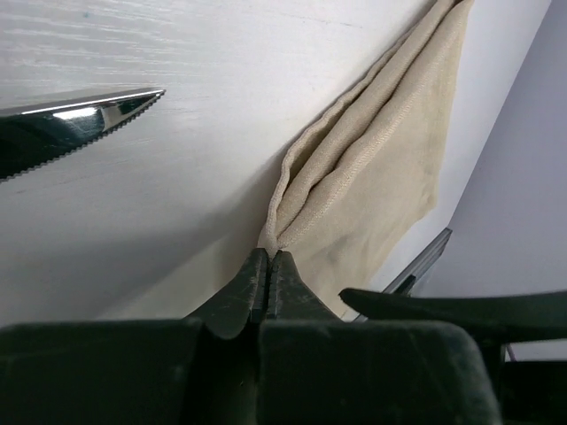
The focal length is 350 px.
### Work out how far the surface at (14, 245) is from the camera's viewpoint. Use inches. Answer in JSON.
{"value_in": 3.6}

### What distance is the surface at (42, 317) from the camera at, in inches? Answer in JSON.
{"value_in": 4.2}

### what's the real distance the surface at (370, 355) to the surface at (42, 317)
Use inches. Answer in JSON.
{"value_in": 4.4}

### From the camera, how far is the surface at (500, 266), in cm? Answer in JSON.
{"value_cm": 71.0}

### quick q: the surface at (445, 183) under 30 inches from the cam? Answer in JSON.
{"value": true}

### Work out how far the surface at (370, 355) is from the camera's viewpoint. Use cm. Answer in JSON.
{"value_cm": 3.1}

